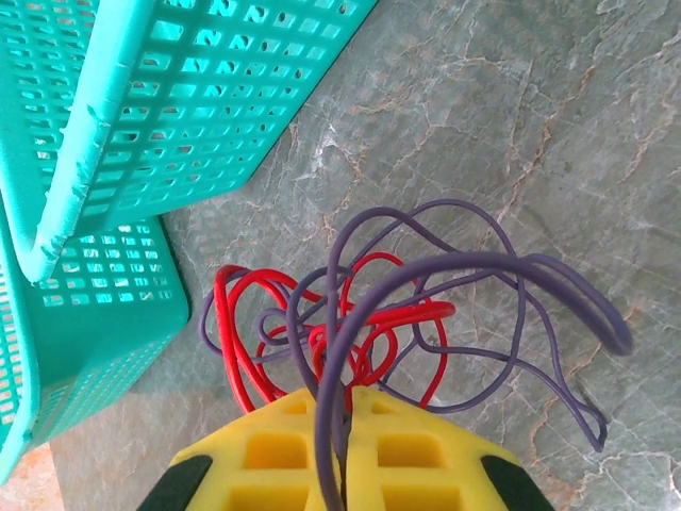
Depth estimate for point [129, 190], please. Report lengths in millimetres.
The depth is 167 millimetres.
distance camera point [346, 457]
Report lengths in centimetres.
6.4 centimetres from the camera.
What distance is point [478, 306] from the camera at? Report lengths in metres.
Roughly 0.152 metres.
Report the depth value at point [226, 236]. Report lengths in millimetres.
Somewhere near 261 millimetres.
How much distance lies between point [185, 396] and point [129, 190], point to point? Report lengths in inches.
roughly 8.1 inches
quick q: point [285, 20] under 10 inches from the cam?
Yep.
